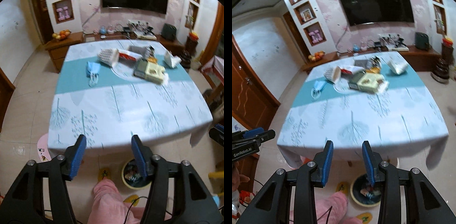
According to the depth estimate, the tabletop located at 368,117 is 34.1 centimetres from the camera.
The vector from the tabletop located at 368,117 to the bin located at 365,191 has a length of 66.0 centimetres.
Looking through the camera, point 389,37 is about 141.9 centimetres away.
